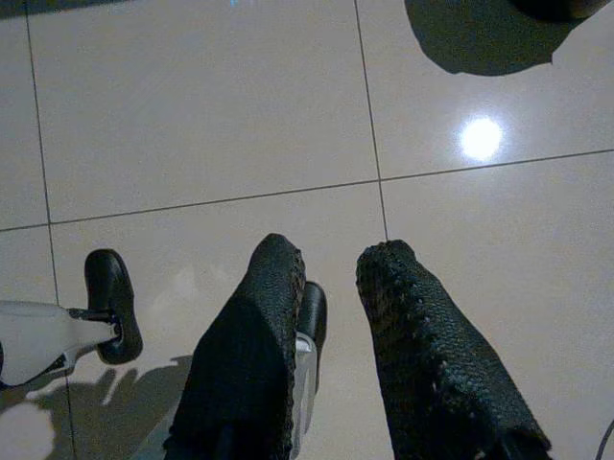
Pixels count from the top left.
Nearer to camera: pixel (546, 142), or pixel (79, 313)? Weighing pixel (546, 142) against pixel (79, 313) for camera distance, the nearer is pixel (79, 313).
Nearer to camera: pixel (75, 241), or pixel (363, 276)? Weighing pixel (75, 241) against pixel (363, 276) for camera distance, the nearer is pixel (363, 276).
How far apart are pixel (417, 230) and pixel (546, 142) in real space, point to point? The 3D distance between pixel (417, 230) and pixel (546, 142) comes to 0.264 m.
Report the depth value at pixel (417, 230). Pixel (417, 230) is at a depth of 0.651 m.
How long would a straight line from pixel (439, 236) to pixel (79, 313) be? The straight-line distance between pixel (439, 236) and pixel (79, 313) is 0.557 m.
